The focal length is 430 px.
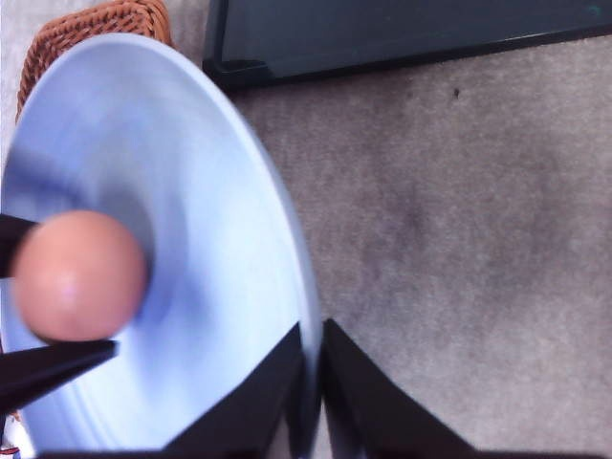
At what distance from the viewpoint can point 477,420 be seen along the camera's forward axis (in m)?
0.182

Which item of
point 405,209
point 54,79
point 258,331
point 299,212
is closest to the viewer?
point 258,331

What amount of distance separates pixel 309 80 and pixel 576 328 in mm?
186

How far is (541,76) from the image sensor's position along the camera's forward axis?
7.14 inches

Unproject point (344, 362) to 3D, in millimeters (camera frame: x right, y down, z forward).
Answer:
(7, 30, 95)

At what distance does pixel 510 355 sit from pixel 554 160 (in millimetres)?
81

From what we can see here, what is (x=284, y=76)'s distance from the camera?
261 mm

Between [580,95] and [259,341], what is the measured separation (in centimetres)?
15.6

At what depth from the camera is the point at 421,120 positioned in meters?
0.211

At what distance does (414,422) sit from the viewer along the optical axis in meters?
0.073

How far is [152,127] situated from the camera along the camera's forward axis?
15.9 cm

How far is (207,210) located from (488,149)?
124 millimetres

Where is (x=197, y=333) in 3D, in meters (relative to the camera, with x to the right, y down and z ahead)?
(-0.044, 0.039, 0.162)

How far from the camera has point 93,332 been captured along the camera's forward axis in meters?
0.160

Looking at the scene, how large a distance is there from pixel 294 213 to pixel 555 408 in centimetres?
13.8

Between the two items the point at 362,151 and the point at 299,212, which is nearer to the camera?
the point at 362,151

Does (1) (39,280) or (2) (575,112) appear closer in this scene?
(1) (39,280)

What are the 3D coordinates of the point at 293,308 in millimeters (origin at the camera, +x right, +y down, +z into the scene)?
(-6, 23, 126)

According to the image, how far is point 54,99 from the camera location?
16.9 centimetres

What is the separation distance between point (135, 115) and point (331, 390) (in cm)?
12.4

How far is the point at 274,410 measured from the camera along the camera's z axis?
0.244 feet

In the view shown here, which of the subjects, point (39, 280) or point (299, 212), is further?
point (299, 212)

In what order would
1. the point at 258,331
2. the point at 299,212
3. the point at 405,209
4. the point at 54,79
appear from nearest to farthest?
the point at 258,331
the point at 54,79
the point at 405,209
the point at 299,212
